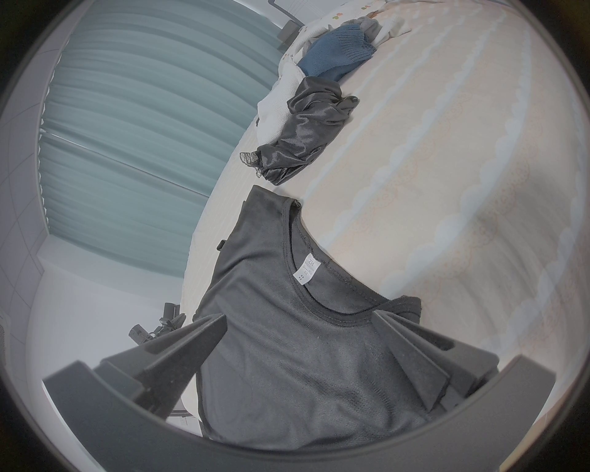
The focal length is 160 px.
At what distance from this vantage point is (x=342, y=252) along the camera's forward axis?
14.4 centimetres

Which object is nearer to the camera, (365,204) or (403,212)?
(403,212)

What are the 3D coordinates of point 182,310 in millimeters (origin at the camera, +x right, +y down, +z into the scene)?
(-707, 468, 822)

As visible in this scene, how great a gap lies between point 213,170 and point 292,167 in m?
1.49

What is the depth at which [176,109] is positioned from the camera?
0.90m

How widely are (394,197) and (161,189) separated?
1926 millimetres

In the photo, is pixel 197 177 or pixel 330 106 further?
pixel 197 177

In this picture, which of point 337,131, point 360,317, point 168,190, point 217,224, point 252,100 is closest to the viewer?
point 360,317

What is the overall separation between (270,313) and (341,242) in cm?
12.4

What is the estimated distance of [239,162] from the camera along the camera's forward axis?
66.9 cm

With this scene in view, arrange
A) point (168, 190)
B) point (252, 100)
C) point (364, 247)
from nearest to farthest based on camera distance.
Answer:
point (364, 247)
point (252, 100)
point (168, 190)

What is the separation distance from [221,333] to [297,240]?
13.2cm

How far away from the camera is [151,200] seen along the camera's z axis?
4.384ft

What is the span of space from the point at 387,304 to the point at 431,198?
0.273 ft

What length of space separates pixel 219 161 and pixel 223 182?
28.33 inches

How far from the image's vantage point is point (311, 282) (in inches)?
6.22

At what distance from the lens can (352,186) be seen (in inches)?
6.17

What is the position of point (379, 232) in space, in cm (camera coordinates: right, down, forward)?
(7.0, -0.3, 12.1)

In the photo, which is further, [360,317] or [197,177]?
[197,177]

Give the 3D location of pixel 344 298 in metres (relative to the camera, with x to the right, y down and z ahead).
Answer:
(0.043, 0.053, 0.126)

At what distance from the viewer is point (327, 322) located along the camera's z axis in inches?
4.99

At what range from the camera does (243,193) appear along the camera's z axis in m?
0.43

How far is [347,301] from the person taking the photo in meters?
0.12
